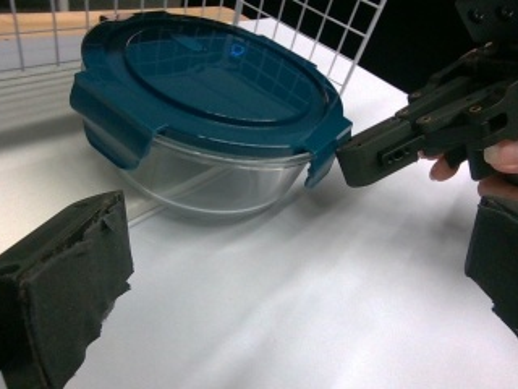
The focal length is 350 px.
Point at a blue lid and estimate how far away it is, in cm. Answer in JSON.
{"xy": [222, 76], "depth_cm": 20.9}
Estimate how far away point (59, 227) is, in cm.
6.3
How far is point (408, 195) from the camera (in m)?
0.316
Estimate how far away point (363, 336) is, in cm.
19.7
